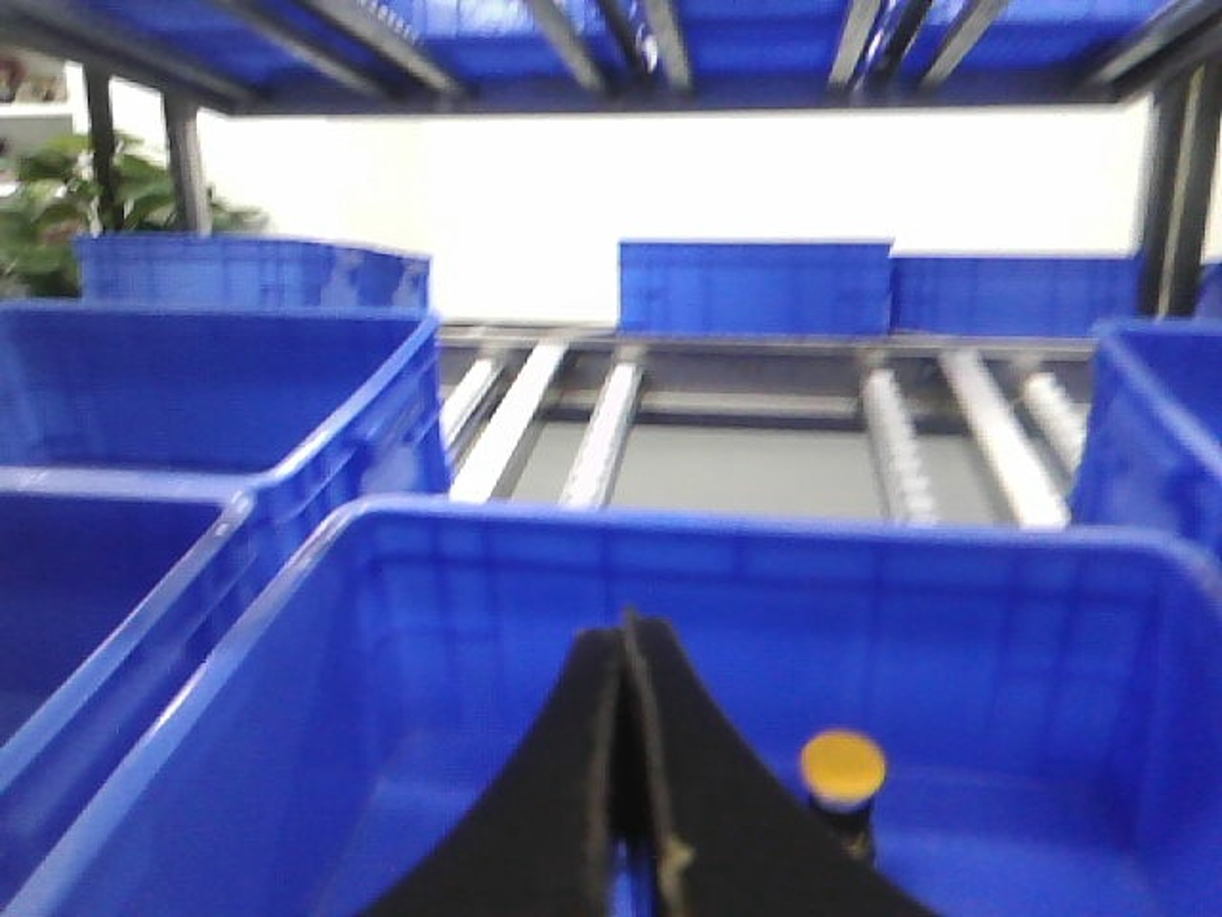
[request] At a 2 cm opening, is the yellow button too wide for the gripper fingers? Return a boolean.
[reply] true
[request] Which way in the image, up or down, should the robot move the yellow button to put it at the blue crate seen at (680, 287)?
[reply] up
[request] does moving the blue crate seen at (680, 287) to the yellow button mean bringing it closer to the camera or farther from the camera?
[reply] closer
[request] Which way must the yellow button move to be centred horizontally in the photo, right or left?
[reply] left
